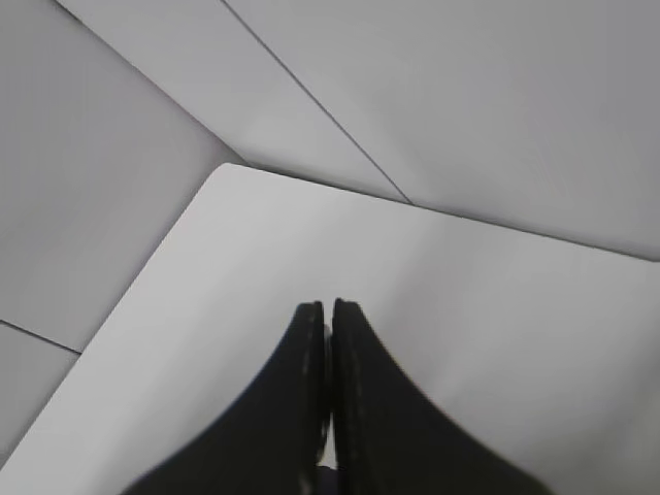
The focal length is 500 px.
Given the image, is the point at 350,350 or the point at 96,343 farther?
the point at 96,343

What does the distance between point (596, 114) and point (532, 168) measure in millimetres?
64

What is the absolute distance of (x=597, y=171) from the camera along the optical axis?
0.773 ft

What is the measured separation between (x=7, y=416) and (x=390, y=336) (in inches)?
23.36

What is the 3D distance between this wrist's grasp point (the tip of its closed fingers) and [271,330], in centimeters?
35.0

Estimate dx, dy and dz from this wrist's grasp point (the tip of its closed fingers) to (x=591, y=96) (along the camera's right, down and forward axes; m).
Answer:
(0.100, -0.076, 0.074)

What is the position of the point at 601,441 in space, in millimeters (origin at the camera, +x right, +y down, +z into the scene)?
(128, 102, 243)

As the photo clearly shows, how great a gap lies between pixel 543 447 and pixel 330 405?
7.85 inches

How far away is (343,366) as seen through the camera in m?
0.09

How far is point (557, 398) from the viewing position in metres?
0.27

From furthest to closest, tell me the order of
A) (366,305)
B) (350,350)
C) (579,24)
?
(366,305) > (579,24) > (350,350)

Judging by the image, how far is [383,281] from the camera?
39.9 centimetres

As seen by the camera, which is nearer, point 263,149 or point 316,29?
point 316,29

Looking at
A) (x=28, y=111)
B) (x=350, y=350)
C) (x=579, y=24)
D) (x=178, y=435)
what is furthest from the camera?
(x=28, y=111)

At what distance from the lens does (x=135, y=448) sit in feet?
1.65

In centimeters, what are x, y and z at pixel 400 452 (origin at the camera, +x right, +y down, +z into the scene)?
(0.9, 2.8, 6.3)

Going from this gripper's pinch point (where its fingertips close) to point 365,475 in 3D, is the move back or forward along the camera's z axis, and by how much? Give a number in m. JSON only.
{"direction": "back", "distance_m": 0.063}

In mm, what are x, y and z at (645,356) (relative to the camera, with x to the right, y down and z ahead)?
(153, 63, 250)

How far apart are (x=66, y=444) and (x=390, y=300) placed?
47.0 centimetres

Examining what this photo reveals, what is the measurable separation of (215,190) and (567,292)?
529 millimetres

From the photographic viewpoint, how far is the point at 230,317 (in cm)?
51.7

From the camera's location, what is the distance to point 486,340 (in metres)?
0.31

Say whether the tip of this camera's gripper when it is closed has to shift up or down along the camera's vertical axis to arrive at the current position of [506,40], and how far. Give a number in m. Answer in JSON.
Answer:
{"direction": "up", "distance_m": 0.097}

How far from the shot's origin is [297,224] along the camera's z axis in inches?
20.71

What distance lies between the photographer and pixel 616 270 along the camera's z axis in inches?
11.12

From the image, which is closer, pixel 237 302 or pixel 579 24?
pixel 579 24

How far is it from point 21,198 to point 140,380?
0.910 feet
